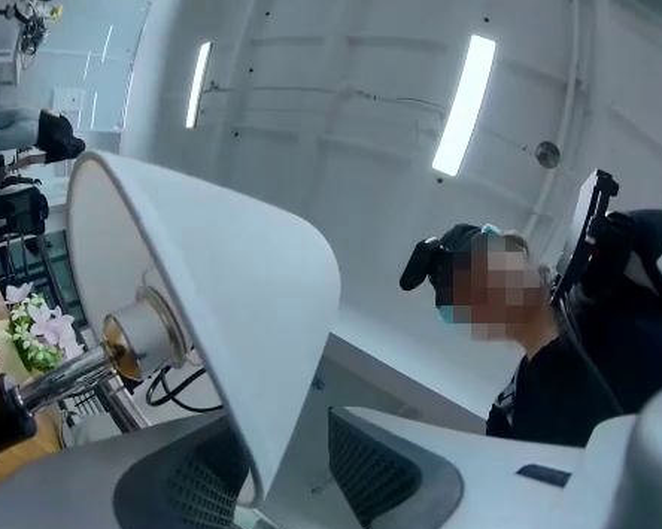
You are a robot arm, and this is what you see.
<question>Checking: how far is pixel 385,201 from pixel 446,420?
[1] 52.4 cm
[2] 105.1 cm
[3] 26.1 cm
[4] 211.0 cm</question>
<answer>4</answer>
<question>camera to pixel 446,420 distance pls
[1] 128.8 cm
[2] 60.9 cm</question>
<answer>1</answer>
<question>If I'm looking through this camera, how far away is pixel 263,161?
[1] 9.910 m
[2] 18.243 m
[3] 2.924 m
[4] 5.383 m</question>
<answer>3</answer>
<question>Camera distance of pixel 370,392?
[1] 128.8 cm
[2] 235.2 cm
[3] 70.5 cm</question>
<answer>2</answer>
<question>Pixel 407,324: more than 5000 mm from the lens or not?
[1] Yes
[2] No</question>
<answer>2</answer>
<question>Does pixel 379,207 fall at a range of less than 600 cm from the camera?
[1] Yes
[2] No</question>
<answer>1</answer>
